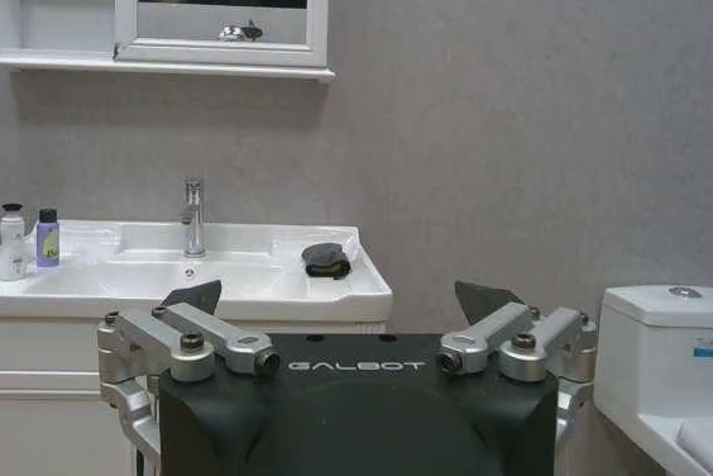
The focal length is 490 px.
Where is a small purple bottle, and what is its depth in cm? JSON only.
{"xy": [47, 237], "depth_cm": 103.4}
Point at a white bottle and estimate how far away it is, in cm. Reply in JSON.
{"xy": [12, 242], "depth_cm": 92.3}
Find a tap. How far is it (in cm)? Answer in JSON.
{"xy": [192, 215], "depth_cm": 115.2}
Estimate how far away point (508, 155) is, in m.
1.267
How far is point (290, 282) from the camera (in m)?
1.046
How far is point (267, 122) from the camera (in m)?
1.227
